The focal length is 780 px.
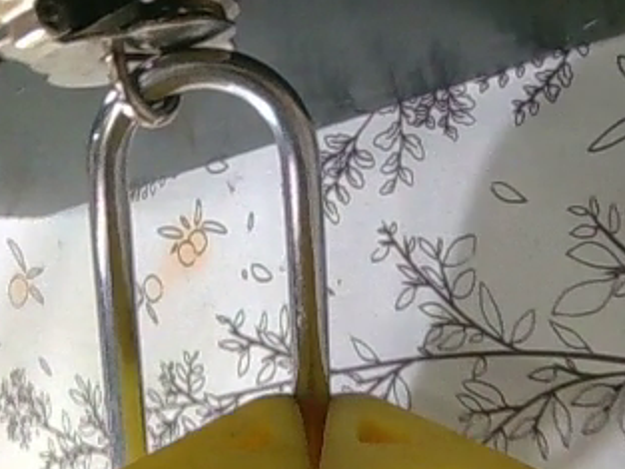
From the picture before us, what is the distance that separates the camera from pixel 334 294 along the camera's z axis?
133 millimetres

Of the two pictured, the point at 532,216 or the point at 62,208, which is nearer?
the point at 532,216

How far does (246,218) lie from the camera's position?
0.480 feet

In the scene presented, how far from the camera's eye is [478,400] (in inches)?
4.60

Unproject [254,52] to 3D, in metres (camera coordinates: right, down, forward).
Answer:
(-0.007, -0.022, 0.095)

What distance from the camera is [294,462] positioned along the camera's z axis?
7.7 cm

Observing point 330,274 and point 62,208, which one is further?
point 62,208

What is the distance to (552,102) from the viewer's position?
0.357ft

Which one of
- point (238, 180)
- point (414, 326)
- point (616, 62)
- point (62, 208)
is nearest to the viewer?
point (616, 62)

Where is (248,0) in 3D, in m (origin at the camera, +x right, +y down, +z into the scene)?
(-0.007, -0.025, 0.080)

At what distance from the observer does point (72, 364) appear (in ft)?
0.59

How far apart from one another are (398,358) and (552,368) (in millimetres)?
25

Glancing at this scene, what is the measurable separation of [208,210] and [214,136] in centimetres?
2.2

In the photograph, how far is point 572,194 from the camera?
0.11 metres

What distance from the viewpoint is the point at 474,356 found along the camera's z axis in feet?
0.38

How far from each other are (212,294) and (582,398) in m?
0.07

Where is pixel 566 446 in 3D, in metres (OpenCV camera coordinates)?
(0.034, 0.028, 0.109)

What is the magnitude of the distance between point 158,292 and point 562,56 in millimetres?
94

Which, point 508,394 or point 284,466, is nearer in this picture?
point 284,466

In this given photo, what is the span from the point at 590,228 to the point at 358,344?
0.04 metres

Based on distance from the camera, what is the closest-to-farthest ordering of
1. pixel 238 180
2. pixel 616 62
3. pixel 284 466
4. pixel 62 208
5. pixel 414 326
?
pixel 284 466
pixel 616 62
pixel 414 326
pixel 238 180
pixel 62 208

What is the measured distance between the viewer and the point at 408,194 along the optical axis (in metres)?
0.12

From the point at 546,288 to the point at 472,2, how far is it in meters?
0.04
